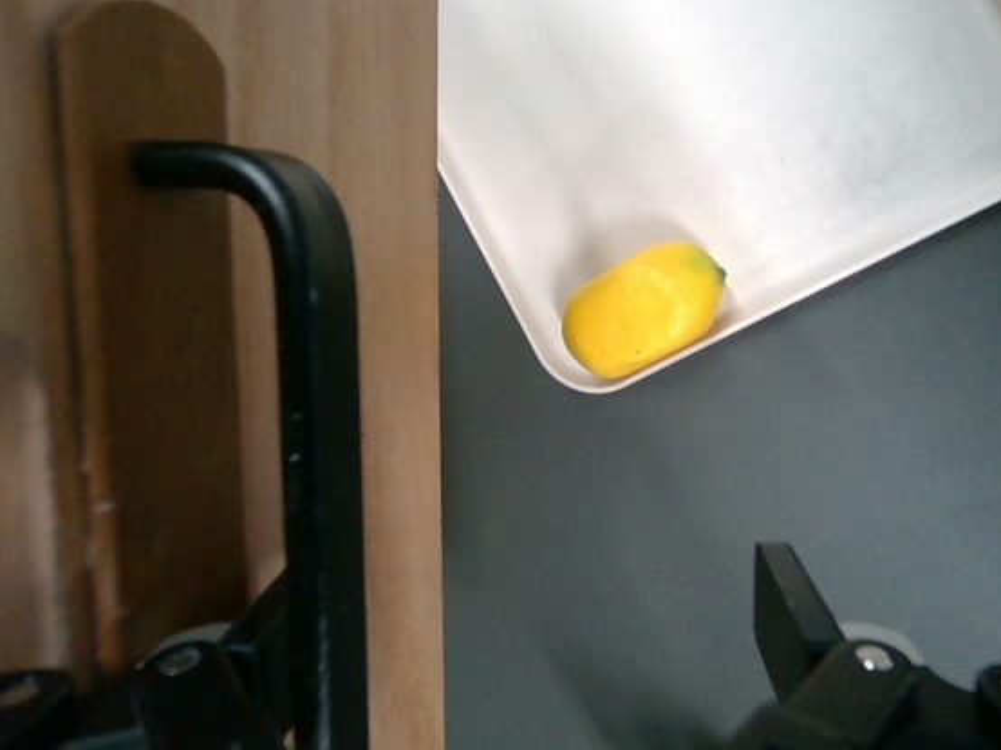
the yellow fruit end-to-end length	8.1 centimetres
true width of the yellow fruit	4.8 centimetres
